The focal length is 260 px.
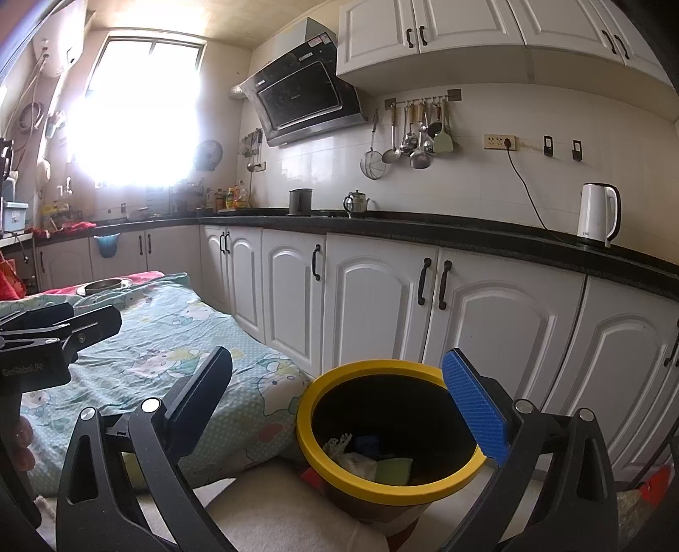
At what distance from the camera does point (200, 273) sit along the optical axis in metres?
1.715

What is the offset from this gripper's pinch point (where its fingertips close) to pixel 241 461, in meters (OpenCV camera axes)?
(-0.114, 0.178, 0.107)

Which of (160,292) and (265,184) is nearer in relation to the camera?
(160,292)

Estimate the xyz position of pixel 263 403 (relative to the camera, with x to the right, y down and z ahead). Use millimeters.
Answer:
(-85, 144, 268)

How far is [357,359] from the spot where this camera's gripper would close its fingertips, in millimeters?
789

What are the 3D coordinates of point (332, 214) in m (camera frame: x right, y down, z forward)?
(-0.030, -0.364, 1.444)

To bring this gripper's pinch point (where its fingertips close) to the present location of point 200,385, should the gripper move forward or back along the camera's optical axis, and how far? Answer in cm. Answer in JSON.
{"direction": "back", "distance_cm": 4.9}

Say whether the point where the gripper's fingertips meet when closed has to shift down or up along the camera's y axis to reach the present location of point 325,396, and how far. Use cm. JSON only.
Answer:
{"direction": "down", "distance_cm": 14.3}

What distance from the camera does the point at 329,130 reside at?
1.450m

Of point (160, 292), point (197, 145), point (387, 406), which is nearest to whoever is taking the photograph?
point (387, 406)

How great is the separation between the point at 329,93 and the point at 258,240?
952 millimetres

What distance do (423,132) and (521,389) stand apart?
1.151 m

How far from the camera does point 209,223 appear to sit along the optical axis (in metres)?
1.515

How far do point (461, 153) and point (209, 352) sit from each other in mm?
1230

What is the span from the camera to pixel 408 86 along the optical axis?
41.50 inches

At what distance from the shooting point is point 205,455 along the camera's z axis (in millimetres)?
198

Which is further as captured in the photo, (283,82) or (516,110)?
(283,82)

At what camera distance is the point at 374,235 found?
0.753 m

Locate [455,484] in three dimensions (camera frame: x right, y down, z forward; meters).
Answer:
(0.121, 0.212, 0.185)

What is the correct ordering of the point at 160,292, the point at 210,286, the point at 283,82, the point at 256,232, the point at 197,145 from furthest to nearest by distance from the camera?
the point at 197,145, the point at 210,286, the point at 283,82, the point at 256,232, the point at 160,292

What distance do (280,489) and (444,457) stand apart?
29.0 cm

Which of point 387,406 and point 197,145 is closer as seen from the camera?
point 387,406

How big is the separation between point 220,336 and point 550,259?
0.677 metres

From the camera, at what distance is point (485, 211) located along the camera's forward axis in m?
1.002

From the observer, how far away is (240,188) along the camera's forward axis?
196.5cm

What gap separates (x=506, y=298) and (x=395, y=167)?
3.174ft

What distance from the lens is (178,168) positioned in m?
1.848
